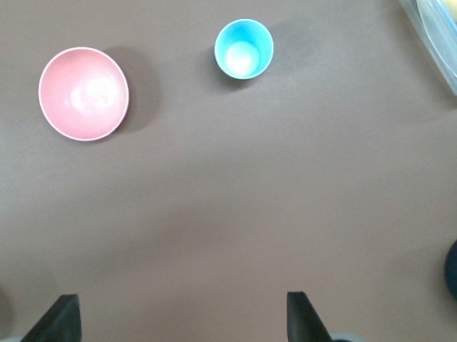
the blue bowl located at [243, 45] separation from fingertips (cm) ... 44.4
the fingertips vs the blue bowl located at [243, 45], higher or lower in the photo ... lower
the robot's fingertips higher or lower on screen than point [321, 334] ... higher
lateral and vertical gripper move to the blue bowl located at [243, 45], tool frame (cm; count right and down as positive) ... 6.8, -20.2
